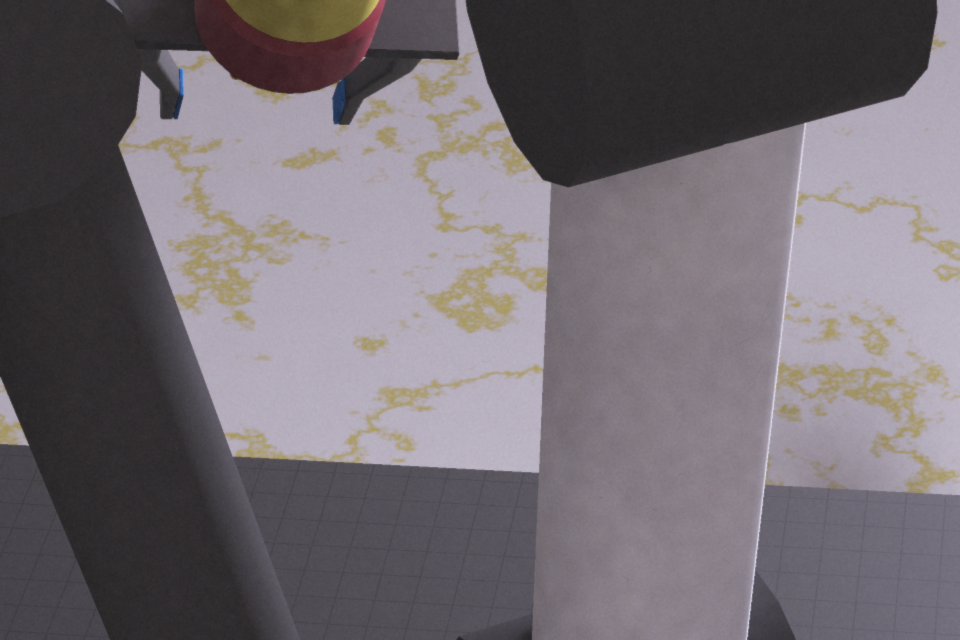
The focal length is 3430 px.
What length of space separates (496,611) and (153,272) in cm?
44.3

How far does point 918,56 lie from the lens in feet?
2.598

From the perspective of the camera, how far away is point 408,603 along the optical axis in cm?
130.9

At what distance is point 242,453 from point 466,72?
620 mm

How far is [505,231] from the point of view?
3131mm

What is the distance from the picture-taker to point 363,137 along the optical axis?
10.741 feet

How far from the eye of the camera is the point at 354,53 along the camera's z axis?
45.94 inches

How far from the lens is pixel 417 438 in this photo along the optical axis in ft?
9.477

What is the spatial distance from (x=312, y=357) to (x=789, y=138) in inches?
86.12

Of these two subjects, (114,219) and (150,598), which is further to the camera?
(150,598)

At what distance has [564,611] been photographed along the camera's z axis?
941 millimetres

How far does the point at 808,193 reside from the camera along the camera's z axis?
3.153 metres

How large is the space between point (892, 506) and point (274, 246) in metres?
1.832

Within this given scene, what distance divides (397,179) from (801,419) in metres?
0.526

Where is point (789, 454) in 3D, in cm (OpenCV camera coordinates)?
(25.6, 11.1, 284.2)

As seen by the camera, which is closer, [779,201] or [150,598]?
[779,201]

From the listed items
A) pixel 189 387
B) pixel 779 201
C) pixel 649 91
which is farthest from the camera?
pixel 189 387

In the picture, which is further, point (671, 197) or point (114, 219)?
point (114, 219)

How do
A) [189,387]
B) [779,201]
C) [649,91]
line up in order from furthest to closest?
[189,387] → [779,201] → [649,91]

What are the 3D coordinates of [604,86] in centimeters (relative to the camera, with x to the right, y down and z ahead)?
(2.8, -5.2, 75.9)

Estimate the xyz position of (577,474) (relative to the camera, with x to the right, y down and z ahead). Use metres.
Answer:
(0.026, 0.040, 0.897)

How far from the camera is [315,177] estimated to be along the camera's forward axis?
322.2 cm
